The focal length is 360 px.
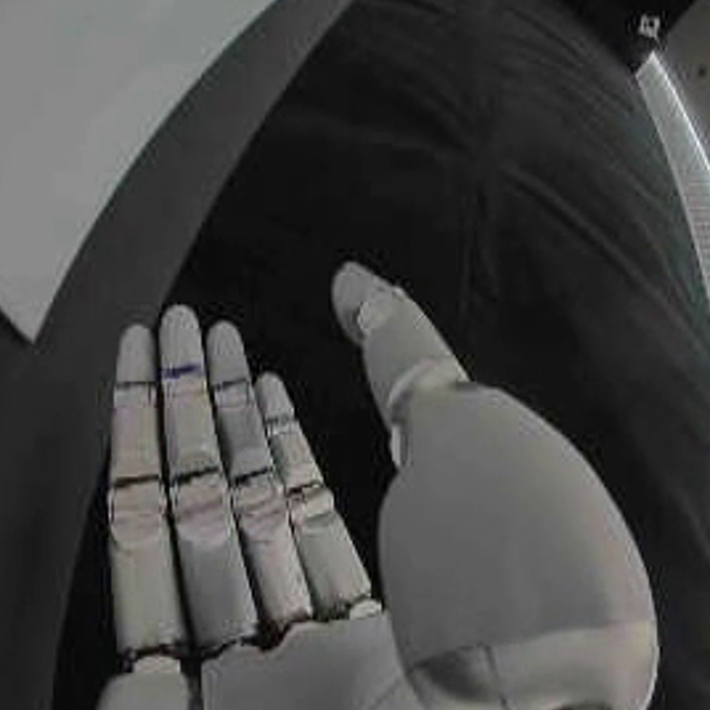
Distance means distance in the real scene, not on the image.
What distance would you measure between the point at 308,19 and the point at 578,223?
104.4 centimetres

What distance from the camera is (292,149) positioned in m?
0.758

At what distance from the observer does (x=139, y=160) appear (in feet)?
0.532

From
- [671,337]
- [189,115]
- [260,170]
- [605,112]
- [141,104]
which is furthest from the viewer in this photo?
[605,112]

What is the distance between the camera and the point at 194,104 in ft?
0.642

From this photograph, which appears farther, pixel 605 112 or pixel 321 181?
pixel 605 112

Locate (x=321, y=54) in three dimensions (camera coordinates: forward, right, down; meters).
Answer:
(0.898, -0.102, -0.687)

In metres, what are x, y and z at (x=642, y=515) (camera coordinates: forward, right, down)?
(0.742, 0.794, 0.336)

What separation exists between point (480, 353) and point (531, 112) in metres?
0.942

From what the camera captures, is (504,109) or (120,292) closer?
(120,292)

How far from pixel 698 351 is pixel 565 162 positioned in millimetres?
895

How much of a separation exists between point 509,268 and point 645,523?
687mm

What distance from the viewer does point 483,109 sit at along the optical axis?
1044 millimetres

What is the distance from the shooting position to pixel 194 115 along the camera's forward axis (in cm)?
20.2

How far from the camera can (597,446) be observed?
75.7cm

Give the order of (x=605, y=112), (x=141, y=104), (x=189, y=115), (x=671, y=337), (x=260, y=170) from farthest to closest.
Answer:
1. (x=605, y=112)
2. (x=671, y=337)
3. (x=260, y=170)
4. (x=189, y=115)
5. (x=141, y=104)

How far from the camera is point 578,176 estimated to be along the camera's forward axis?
1.122 meters

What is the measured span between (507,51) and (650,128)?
143.4 cm

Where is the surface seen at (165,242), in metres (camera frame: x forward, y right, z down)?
(0.231, -0.133, -0.066)

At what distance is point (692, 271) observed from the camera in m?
1.329

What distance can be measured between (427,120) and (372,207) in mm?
360

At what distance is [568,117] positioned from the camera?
1.267m

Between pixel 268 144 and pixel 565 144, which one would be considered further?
pixel 565 144
